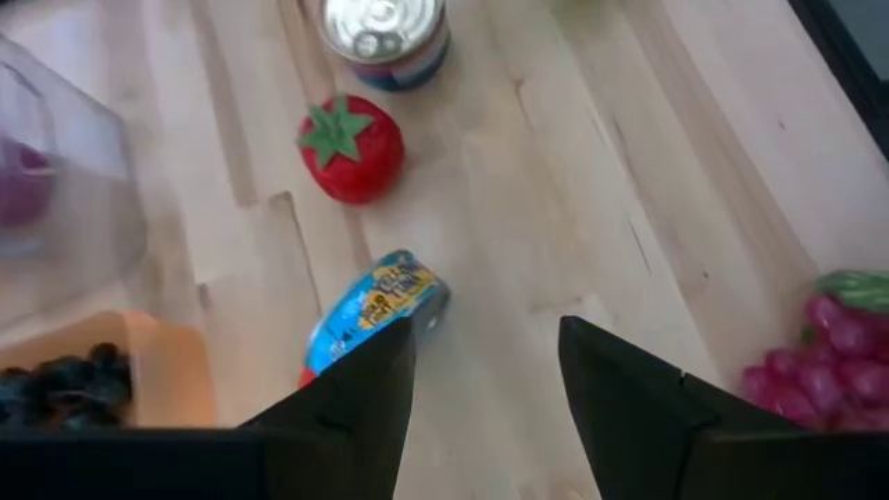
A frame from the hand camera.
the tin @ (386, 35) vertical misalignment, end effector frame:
up 3.5 in
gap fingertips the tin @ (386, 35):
9.8 in
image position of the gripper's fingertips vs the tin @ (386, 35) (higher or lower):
lower
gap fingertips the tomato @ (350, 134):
7.4 in
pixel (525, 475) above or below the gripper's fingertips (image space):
below
